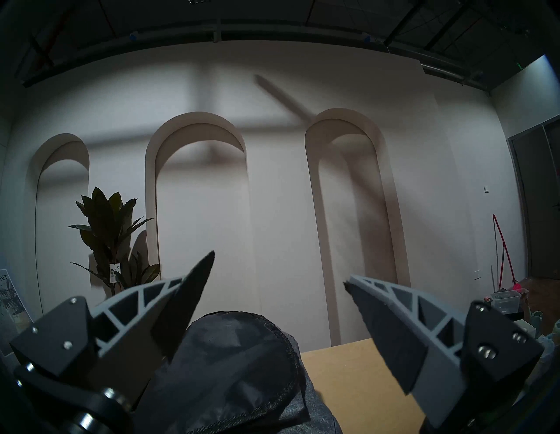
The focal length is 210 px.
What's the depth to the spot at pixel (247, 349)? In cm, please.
29.3cm
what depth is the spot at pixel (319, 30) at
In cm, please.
194.8cm
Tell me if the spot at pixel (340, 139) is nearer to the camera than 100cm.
No
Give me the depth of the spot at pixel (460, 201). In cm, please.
190.0cm
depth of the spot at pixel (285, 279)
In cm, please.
158.6cm
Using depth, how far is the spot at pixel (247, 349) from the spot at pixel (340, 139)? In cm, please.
206.8cm
